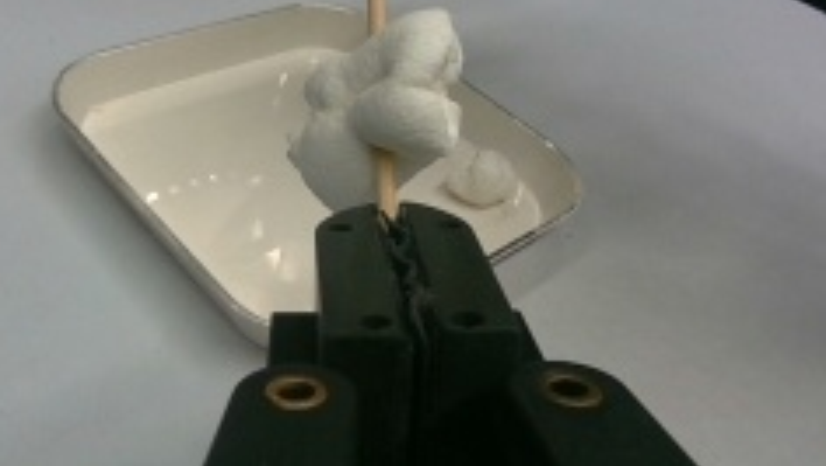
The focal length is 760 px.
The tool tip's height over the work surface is 0.10m.
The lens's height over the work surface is 0.18m.
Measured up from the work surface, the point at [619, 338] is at 0.00m.
